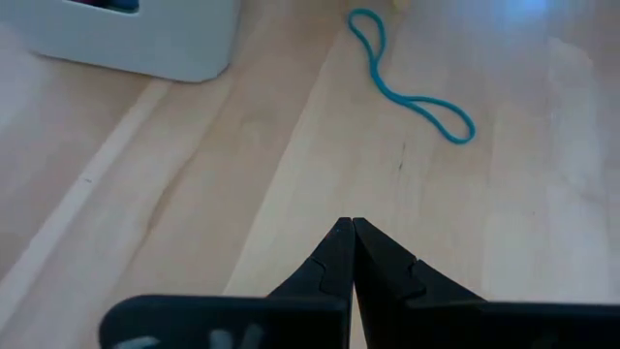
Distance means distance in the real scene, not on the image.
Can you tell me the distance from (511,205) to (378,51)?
14.9cm

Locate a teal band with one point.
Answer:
(402, 100)

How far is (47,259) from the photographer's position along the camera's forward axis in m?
0.15

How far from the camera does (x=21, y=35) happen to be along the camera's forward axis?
16.8cm

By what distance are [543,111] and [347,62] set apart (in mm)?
172

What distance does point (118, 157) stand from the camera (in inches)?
6.77

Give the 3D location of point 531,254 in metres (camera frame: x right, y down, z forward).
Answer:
(0.143, 0.050, 0.203)

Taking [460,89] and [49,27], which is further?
[460,89]

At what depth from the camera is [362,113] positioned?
21.9 cm

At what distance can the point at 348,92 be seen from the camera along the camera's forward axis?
22.3cm

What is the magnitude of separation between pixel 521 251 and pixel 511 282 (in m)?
0.02

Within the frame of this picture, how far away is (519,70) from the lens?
0.899ft

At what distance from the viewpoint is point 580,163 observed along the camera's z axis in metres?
0.25

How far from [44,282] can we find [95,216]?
35mm

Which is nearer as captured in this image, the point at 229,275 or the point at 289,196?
the point at 229,275

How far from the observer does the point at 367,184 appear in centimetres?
19.8

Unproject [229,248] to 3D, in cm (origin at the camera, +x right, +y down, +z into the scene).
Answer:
(-4.4, 3.7, 16.5)

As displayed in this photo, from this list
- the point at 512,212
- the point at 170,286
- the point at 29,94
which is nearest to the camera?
the point at 170,286
